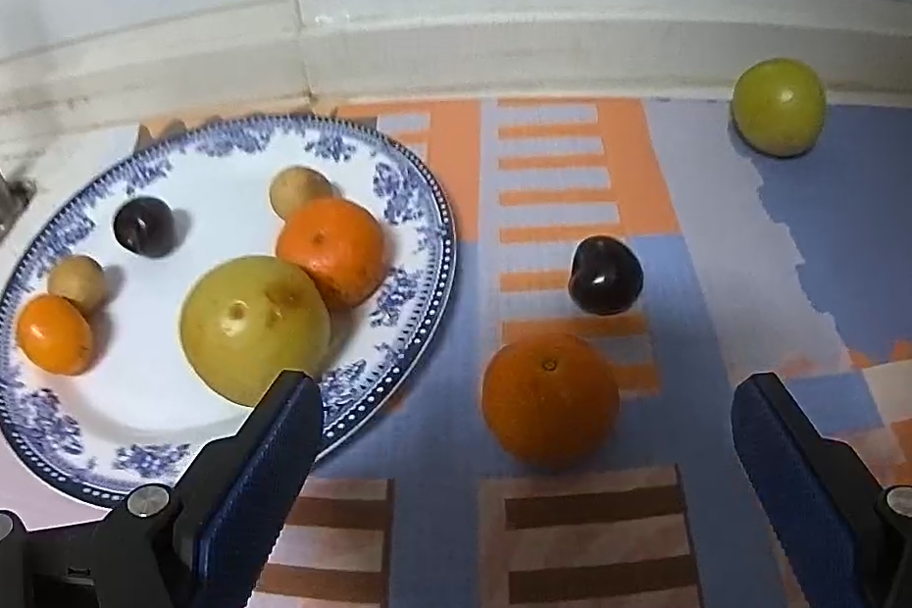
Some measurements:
1. Of the statements the green apple at 779,105 is nearer or the yellow-green apple at 255,326 is nearer, regarding closeness to the lens, which one is an error?
A) the green apple is nearer B) the yellow-green apple is nearer
A) the green apple is nearer
2. If I stand where the camera is, which way do I move my hand to go from the yellow-green apple at 255,326 to the dark plum, left or right?
A) right B) left
A) right
3. Which way does the dark plum slide in the picture if it's pulled toward the yellow-green apple at 255,326, left or right?
A) right B) left
B) left
4. Were the photo printed and hung upside down on a wall, which of the green apple at 779,105 or the dark plum would be seen nearer the floor?
A) the green apple B) the dark plum
A) the green apple
5. If the green apple at 779,105 gets towed away from the middle of the image, which side goes first, right or left?
A) right B) left
A) right
